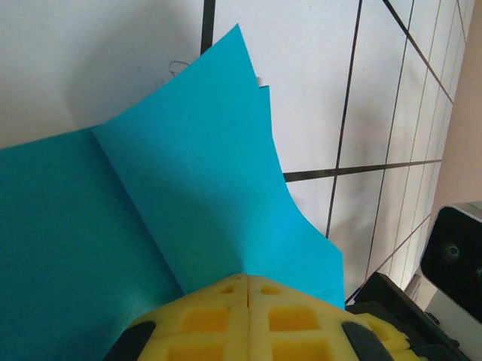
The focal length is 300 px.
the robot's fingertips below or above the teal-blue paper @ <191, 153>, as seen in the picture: below
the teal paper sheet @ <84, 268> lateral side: left
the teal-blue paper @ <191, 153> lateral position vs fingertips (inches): 0.5 to the left
